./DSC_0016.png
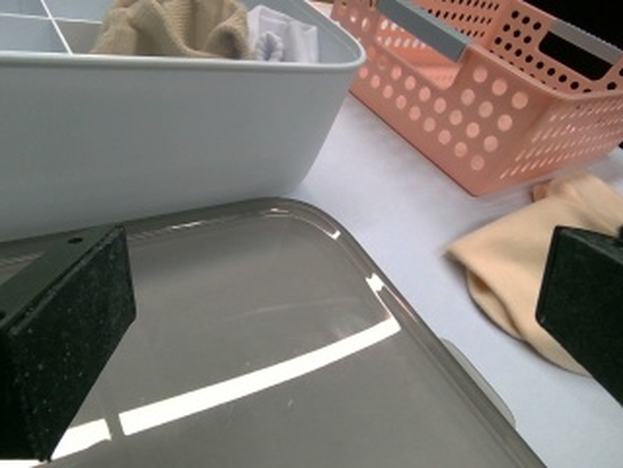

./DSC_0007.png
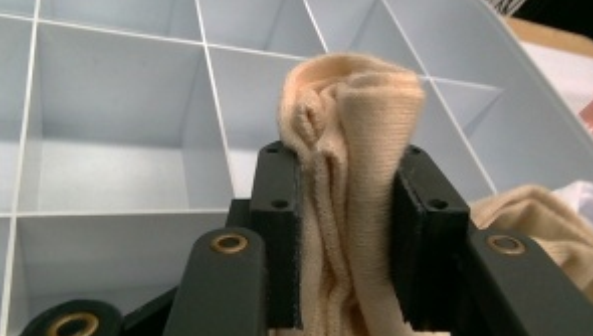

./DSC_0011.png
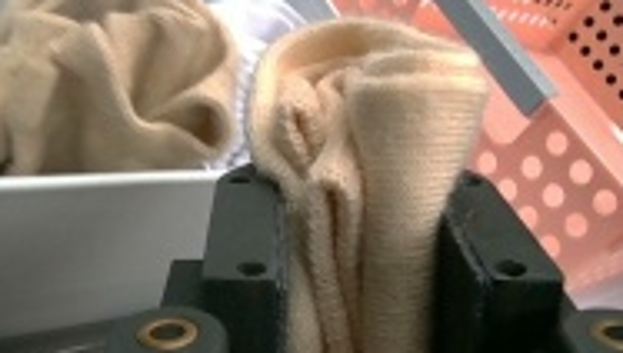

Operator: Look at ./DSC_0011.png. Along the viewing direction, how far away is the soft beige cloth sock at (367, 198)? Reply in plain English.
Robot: 9.2 centimetres or so.
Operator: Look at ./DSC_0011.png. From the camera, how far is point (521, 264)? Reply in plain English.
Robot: About 8.0 centimetres.
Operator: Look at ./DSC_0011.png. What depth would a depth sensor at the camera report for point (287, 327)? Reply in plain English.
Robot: Roughly 9.4 centimetres.
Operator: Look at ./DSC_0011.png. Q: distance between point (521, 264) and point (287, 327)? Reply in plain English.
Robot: About 3.1 centimetres.
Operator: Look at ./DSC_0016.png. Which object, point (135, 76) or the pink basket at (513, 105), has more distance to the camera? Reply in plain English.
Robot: The pink basket at (513, 105) is further.
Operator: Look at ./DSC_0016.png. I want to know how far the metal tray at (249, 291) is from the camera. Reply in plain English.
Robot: It's roughly 17.0 centimetres from the lens.
